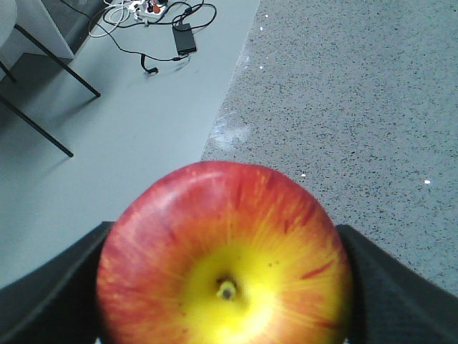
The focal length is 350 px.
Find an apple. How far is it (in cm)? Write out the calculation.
Location: (226, 254)
Edge pixels: (101, 252), (345, 252)
Apparent span = 345 - 101 = 244 px
True span ~ 6.5 cm
Depth = focal length * true span / apparent span = 350 * 6.5 / 244 = 9.3 cm
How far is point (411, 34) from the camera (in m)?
0.538
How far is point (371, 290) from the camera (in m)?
0.087
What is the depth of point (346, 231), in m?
0.108
